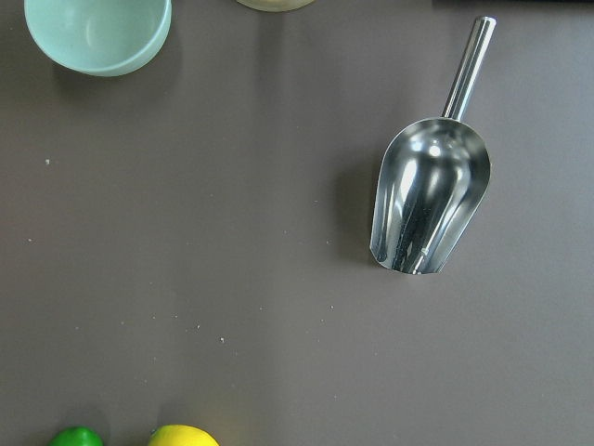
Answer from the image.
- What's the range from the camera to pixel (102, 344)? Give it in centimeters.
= 42.9
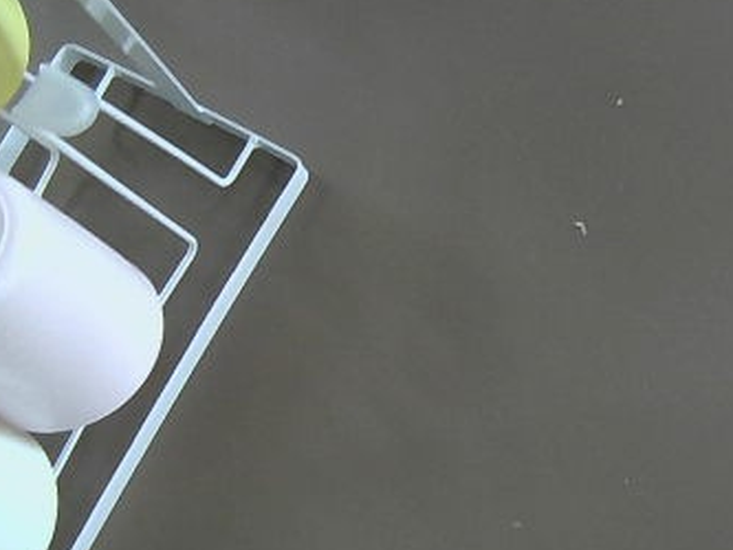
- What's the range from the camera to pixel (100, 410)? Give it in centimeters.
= 31.9
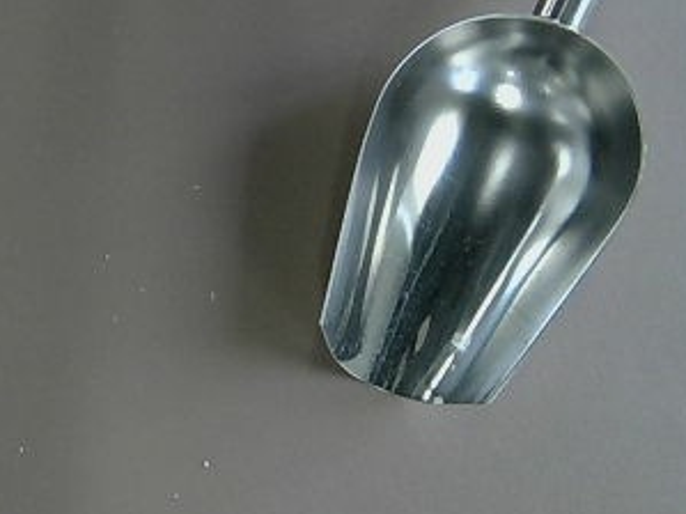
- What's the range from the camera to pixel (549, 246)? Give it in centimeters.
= 40.1
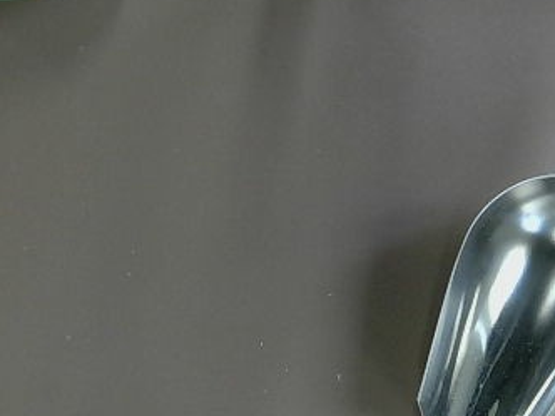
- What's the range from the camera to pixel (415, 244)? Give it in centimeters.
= 40.4
